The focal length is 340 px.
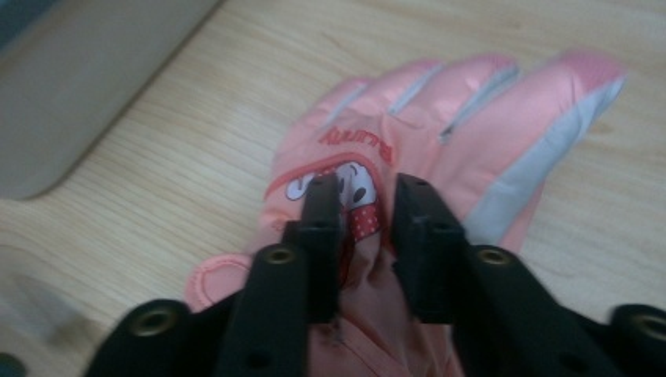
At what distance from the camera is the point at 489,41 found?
9.10 inches

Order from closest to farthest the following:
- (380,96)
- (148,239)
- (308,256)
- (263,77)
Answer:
(308,256)
(380,96)
(148,239)
(263,77)

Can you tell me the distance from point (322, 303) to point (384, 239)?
0.133 ft

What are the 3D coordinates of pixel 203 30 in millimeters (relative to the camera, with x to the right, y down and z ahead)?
(-96, -118, 253)

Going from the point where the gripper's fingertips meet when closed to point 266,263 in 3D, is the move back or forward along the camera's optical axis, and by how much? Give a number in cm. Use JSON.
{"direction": "back", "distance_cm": 4.3}

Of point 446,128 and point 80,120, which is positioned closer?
point 446,128

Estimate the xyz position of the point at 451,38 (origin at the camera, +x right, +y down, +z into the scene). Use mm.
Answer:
(82, -103, 234)

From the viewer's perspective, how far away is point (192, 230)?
189 mm

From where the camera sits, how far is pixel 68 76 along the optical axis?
0.596 ft

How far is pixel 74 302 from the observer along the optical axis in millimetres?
177

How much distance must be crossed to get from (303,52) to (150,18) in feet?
0.322

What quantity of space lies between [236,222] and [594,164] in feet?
0.663

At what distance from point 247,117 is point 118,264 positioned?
11.2cm

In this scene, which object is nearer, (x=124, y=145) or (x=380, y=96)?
(x=380, y=96)

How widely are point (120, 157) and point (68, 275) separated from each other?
0.239ft

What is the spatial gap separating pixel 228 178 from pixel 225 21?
0.440 ft

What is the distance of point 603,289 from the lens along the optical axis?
0.532 ft

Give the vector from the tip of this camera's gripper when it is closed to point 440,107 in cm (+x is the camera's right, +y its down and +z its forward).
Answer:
(3.5, -3.9, 2.7)

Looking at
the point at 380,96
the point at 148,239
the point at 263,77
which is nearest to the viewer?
the point at 380,96

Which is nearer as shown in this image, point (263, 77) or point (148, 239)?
point (148, 239)

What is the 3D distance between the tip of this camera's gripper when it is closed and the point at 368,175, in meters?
0.018

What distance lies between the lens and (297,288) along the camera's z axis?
62 mm

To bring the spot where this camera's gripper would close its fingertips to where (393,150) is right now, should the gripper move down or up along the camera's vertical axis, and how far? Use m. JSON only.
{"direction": "up", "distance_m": 0.022}

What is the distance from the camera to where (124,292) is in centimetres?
17.7

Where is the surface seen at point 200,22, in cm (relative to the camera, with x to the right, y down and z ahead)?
(-9.8, -12.3, 25.2)

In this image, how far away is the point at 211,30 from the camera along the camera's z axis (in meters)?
0.253

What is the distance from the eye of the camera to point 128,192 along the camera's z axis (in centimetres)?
20.1
